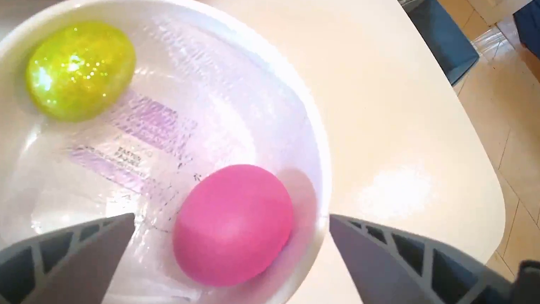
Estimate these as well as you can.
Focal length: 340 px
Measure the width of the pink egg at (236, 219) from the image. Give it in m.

0.038m

